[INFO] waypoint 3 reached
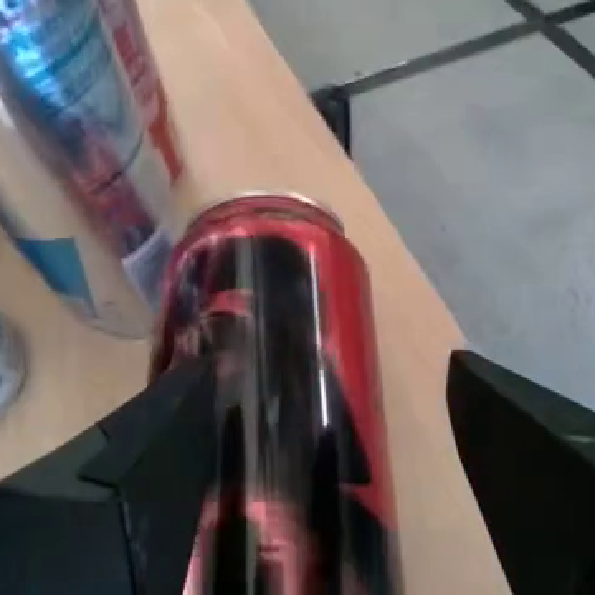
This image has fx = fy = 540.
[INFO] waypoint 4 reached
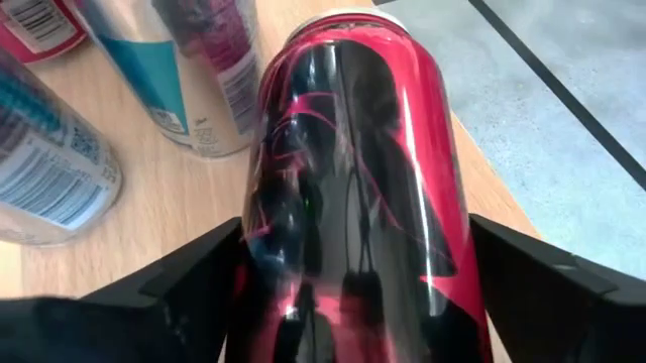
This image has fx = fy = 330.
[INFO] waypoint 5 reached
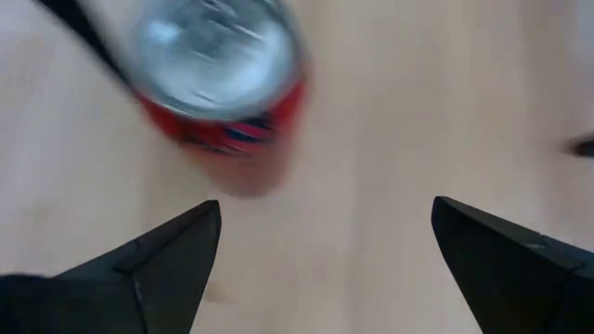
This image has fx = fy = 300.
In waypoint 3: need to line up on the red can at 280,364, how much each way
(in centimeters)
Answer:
1.1 centimeters to the left / 0.4 centimeters up.
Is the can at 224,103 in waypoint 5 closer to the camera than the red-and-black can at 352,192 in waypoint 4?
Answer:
No.
